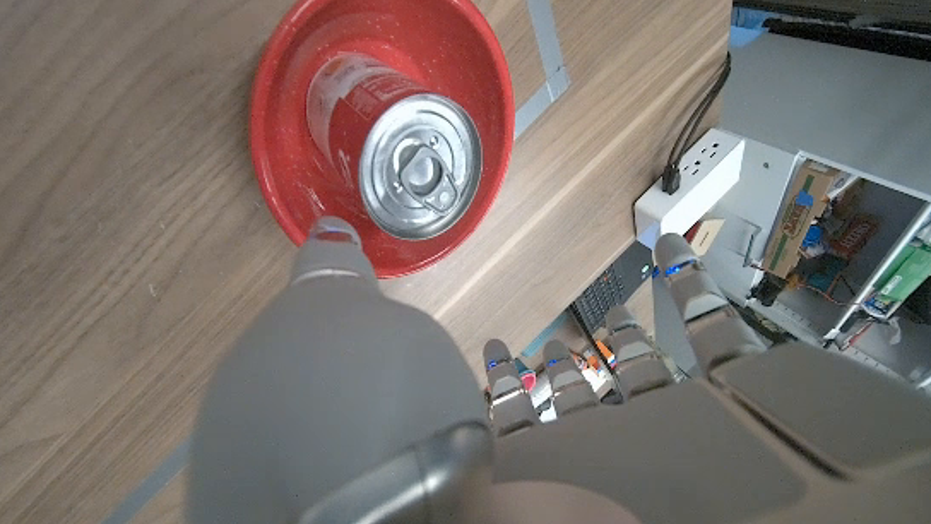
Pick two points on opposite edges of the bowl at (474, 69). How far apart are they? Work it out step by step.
Actual size ≈ 15.6 cm
Edges: (250, 131), (512, 131)
Size in pixels = 512 - 250 = 262 px
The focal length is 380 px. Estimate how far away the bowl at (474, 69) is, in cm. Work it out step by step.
Distance from the camera = focal length * actual size / size in pixels = 380 * 15.6 / 262 = 22.6 cm
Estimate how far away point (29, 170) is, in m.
0.186
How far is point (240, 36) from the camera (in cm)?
20.1
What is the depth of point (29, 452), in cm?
25.6
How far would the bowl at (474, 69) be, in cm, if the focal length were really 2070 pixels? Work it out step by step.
Distance from the camera = focal length * actual size / size in pixels = 2070 * 15.6 / 262 = 123.3 cm
